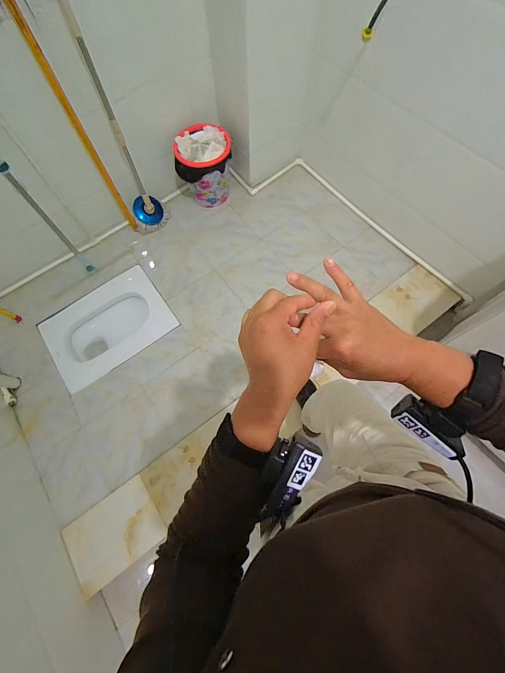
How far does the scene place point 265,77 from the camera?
1.194m

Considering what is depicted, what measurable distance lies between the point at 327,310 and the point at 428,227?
1.312 m

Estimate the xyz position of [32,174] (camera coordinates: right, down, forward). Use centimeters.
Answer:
(-87.7, -64.5, 106.0)

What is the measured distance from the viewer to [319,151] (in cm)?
144.9

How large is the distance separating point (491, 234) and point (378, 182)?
54.1cm

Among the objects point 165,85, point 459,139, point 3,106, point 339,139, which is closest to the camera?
point 3,106

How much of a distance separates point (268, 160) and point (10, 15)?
1056mm

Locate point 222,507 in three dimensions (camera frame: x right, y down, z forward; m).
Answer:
(-0.031, 0.167, 0.271)

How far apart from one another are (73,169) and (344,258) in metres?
1.303

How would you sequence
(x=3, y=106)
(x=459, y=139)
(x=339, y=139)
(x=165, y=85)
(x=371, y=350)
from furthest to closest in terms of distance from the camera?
(x=339, y=139)
(x=165, y=85)
(x=459, y=139)
(x=3, y=106)
(x=371, y=350)

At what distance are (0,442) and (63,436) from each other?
0.716ft

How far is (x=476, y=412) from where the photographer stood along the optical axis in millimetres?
275

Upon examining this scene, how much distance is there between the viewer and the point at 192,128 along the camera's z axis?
1357 millimetres

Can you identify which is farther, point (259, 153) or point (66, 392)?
point (259, 153)

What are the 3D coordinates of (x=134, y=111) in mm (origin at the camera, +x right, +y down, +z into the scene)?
(-492, -932, 1123)

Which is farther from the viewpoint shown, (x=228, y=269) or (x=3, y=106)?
(x=228, y=269)

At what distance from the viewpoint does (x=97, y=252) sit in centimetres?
144.4

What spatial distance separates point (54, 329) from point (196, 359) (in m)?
0.743

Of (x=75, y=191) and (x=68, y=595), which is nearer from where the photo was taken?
(x=68, y=595)

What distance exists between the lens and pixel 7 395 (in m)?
1.203

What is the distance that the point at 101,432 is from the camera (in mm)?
1173

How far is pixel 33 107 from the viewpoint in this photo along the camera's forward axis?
0.974m

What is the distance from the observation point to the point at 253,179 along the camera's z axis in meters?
1.520
